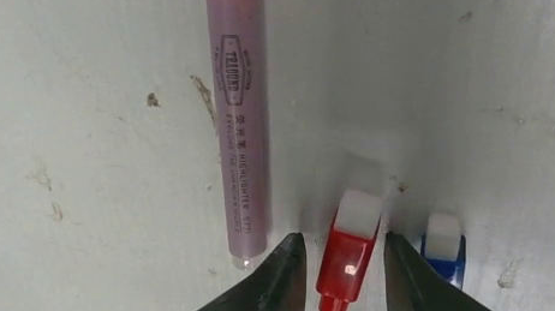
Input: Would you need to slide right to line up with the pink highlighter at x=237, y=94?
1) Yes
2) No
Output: 2)
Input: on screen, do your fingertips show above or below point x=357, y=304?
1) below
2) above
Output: 2)
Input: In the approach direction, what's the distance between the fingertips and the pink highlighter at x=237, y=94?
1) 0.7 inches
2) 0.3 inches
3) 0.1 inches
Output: 1)
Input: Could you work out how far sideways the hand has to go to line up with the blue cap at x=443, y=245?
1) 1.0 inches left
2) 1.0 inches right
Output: 2)
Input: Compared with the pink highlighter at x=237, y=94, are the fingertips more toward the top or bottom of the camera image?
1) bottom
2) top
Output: 1)
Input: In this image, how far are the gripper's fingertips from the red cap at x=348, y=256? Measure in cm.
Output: 0.6 centimeters
